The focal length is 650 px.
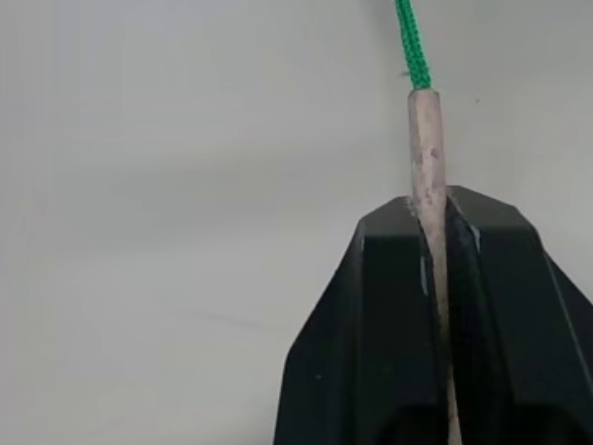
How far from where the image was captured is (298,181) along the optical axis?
112mm

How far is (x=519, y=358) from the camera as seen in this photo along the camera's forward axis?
0.062 meters

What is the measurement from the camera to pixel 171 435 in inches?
4.10

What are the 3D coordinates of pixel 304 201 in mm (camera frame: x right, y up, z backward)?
(2, 4, -111)

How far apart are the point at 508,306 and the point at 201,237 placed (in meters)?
0.060

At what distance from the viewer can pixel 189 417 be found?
0.104 metres

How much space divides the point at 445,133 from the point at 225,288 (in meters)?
0.045

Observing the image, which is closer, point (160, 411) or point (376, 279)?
point (376, 279)

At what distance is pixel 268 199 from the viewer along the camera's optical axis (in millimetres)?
112

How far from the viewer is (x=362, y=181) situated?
110 mm

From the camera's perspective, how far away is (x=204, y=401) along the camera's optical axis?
0.105 meters

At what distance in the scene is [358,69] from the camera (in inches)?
4.54

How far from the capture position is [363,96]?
0.114 meters

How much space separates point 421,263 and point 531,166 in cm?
4.2

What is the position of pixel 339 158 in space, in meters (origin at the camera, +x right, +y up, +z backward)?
(0.008, 0.011, -0.111)

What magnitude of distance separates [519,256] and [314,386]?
2.7 cm

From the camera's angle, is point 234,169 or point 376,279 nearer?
point 376,279

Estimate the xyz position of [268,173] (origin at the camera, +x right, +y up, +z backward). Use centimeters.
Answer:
(-0.5, 0.9, -11.3)
